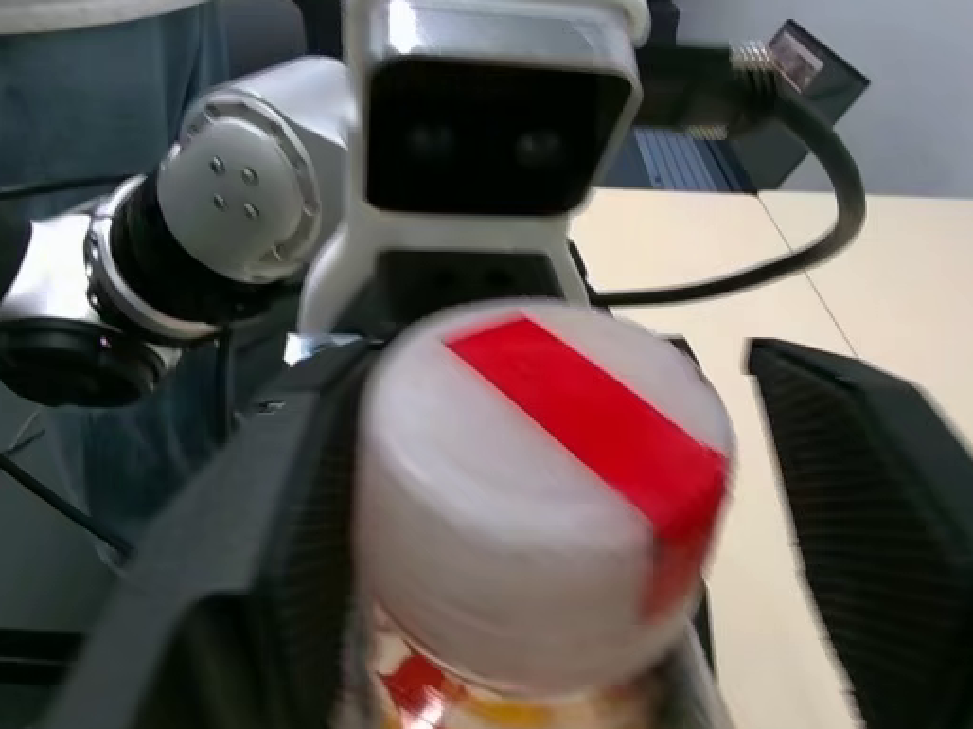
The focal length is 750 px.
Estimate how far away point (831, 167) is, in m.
0.148
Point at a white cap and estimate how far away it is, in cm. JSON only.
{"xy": [546, 453], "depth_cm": 8.0}
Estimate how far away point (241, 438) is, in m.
0.073
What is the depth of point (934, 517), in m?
0.066
